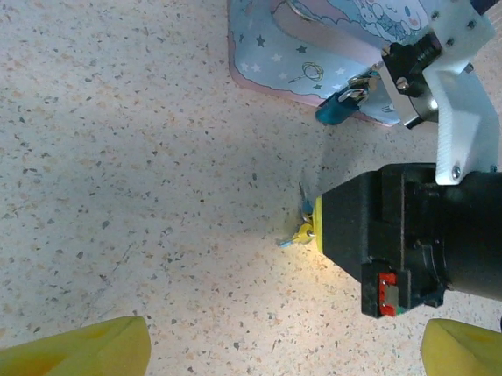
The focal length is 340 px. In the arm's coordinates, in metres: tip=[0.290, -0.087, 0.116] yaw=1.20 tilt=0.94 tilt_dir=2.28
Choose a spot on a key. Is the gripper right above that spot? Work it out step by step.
Key: pixel (301, 230)
Where the gripper would land: (176, 329)
Gap right in the image ≈ 0.074 m
Gap up in the image ≈ 0.063 m
Image right, in the arm's axes = (cos(yaw), sin(yaw)) = (cos(1.20), sin(1.20)) = (0.362, 0.932)
Image up, in the arm's axes = (-sin(yaw), cos(yaw)) = (-0.932, 0.362)
Move = gap right × image right + gap up × image up = 0.074 × (0.362, 0.932) + 0.063 × (-0.932, 0.362) = (-0.032, 0.092) m
Target = tip + move = (0.290, -0.087) + (-0.032, 0.092) = (0.258, 0.005) m
Distance to move = √((-0.032)² + 0.092²) = 0.097 m
Lined up (within 0.02 m)? 0.097 ≥ 0.02, so no
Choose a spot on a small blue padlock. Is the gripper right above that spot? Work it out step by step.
Small blue padlock: pixel (337, 105)
Where the gripper would land: (176, 329)
Gap right in the image ≈ 0.095 m
Gap up in the image ≈ 0.157 m
Image right, in the arm's axes = (cos(yaw), sin(yaw)) = (cos(1.20), sin(1.20)) = (0.362, 0.932)
Image up, in the arm's axes = (-sin(yaw), cos(yaw)) = (-0.932, 0.362)
Move = gap right × image right + gap up × image up = 0.095 × (0.362, 0.932) + 0.157 × (-0.932, 0.362) = (-0.112, 0.145) m
Target = tip + move = (0.290, -0.087) + (-0.112, 0.145) = (0.178, 0.058) m
Distance to move = √((-0.112)² + 0.145²) = 0.183 m
Lined up (within 0.02 m)? 0.183 ≥ 0.02, so no
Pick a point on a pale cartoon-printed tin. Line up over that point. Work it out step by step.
Pale cartoon-printed tin: pixel (289, 35)
Where the gripper would land: (176, 329)
Gap right in the image ≈ 0.031 m
Gap up in the image ≈ 0.159 m
Image right, in the arm's axes = (cos(yaw), sin(yaw)) = (cos(1.20), sin(1.20)) = (0.362, 0.932)
Image up, in the arm's axes = (-sin(yaw), cos(yaw)) = (-0.932, 0.362)
Move = gap right × image right + gap up × image up = 0.031 × (0.362, 0.932) + 0.159 × (-0.932, 0.362) = (-0.137, 0.086) m
Target = tip + move = (0.290, -0.087) + (-0.137, 0.086) = (0.153, -0.001) m
Distance to move = √((-0.137)² + 0.086²) = 0.162 m
Lined up already (within 0.02 m)? 0.162 ≥ 0.02, so no
